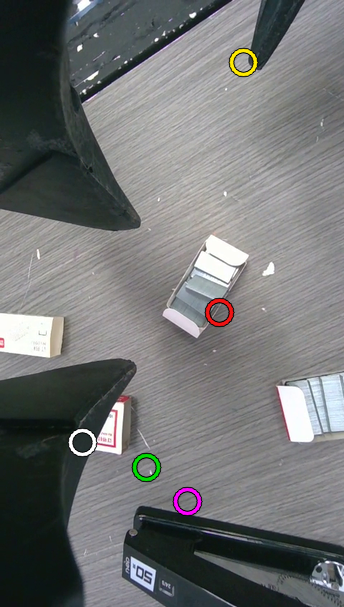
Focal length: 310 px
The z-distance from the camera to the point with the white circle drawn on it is 80 mm.
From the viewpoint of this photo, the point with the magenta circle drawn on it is 220 mm away.
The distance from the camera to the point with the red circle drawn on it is 220 mm.
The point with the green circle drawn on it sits 229 mm from the camera.
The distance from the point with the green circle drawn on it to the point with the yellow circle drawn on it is 304 mm.
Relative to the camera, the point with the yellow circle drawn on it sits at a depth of 221 mm.
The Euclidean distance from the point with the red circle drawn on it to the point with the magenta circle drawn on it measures 137 mm.
